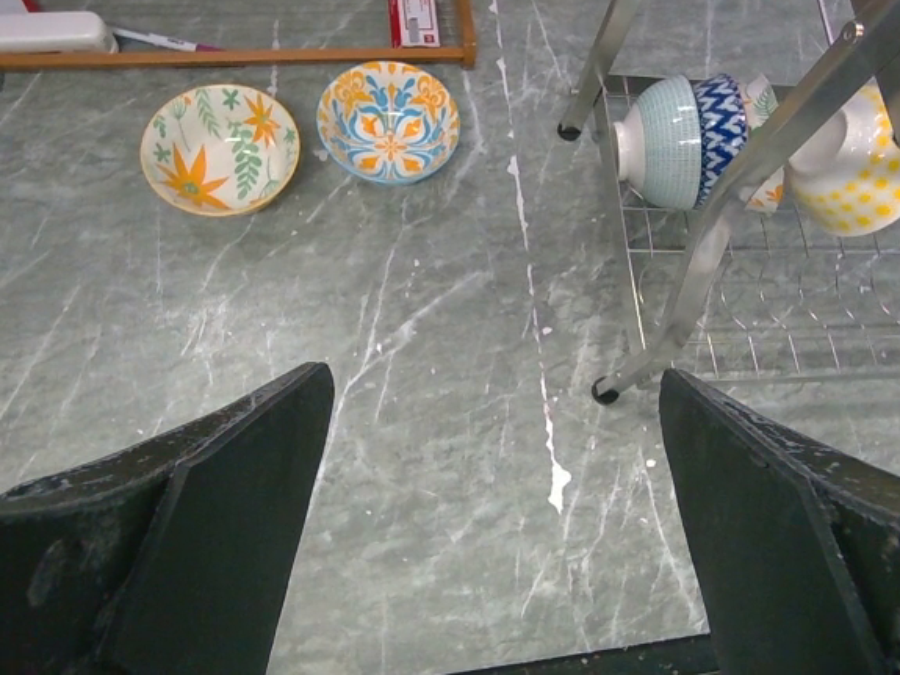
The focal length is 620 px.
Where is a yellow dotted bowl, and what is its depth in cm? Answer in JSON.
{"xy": [850, 177], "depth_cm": 43.3}
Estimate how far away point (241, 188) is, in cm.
52.8
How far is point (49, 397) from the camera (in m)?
0.459
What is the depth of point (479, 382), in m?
0.516
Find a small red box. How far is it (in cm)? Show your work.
Location: (412, 5)
Endpoints: (389, 19), (435, 15)
Apparent size = √((435 − 389)² + (19 − 15)²) = 46 px
Actual size ≈ 4.4 cm
Distance from the camera = focal length × actual size / apparent size = 620 × 4.4 / 46 = 59.3 cm
